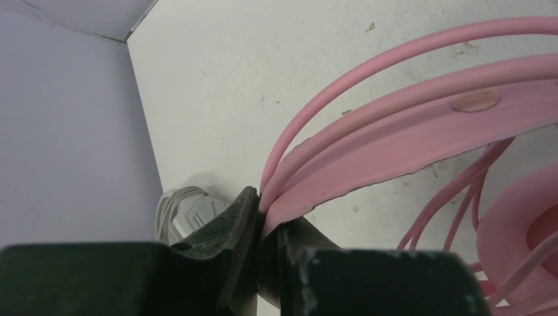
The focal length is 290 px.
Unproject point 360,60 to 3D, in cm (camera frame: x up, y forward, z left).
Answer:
(11.0, 31.0, -9.0)

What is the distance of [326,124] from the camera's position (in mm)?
339

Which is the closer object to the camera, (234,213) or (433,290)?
(433,290)

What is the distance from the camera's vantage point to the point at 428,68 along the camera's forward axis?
27.2 centimetres

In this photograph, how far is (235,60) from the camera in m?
0.420

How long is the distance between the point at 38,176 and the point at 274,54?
1.330 ft

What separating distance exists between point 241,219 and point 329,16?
0.306 meters

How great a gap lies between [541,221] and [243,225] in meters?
0.177

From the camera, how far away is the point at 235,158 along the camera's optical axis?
1.414 feet

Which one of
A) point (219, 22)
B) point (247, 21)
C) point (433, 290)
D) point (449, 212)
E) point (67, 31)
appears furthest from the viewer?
point (67, 31)

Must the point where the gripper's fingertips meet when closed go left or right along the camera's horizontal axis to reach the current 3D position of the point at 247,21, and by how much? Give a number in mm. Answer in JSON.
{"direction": "left", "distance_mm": 37}

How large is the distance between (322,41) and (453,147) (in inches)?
11.41

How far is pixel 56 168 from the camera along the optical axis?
0.457m

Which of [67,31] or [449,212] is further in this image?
[67,31]

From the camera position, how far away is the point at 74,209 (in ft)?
1.498

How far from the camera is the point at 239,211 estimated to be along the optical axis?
0.106m

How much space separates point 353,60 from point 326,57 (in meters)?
0.034

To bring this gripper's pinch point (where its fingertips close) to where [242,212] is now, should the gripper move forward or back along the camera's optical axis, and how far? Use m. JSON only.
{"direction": "back", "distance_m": 0.044}

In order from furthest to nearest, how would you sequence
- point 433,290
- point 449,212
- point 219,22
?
point 219,22 → point 449,212 → point 433,290

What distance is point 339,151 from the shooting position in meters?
0.094

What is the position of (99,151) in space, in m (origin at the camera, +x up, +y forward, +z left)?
(0.019, 0.518, 0.326)

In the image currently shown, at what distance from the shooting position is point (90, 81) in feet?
1.789

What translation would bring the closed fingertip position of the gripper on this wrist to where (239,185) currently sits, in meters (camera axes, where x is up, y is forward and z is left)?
(-0.020, 0.279, 0.051)

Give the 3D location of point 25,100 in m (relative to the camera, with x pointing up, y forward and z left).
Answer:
(0.099, 0.454, 0.407)

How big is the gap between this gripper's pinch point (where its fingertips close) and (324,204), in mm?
208

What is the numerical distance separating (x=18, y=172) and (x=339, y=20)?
498 mm

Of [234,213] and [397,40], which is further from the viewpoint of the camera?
[397,40]
